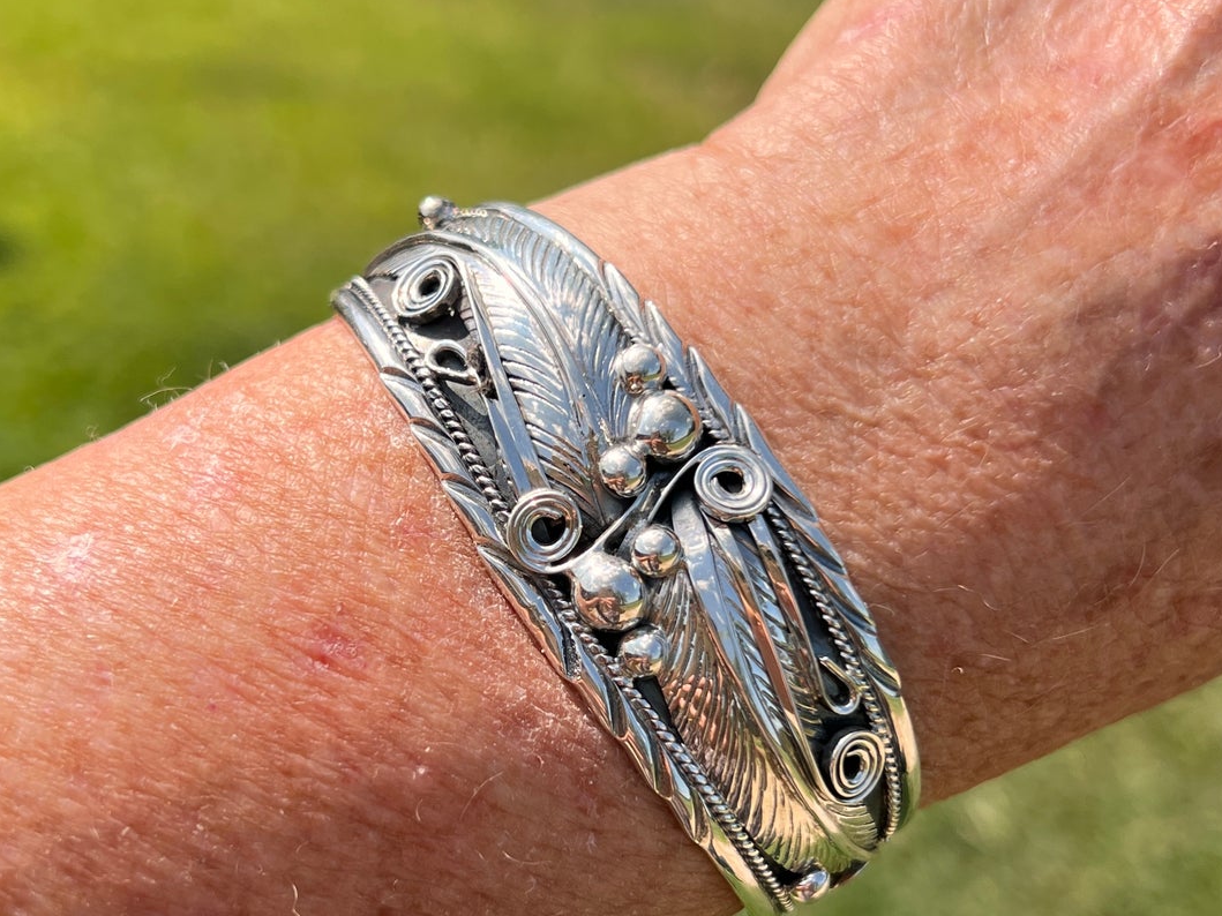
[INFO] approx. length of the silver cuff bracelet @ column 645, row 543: 0.060 m
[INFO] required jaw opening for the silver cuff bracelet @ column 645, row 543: 0.022 m
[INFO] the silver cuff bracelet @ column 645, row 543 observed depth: 0.173 m
